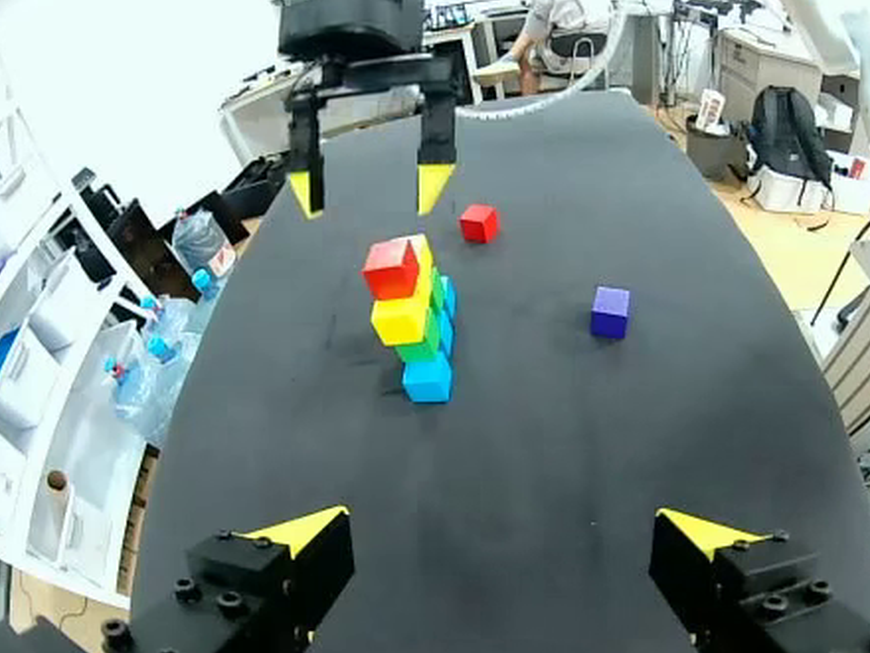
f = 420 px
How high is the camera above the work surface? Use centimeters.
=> 28.6
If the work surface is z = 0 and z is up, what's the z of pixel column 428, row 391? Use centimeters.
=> 1.6
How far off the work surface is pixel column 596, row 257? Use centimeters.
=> 0.0
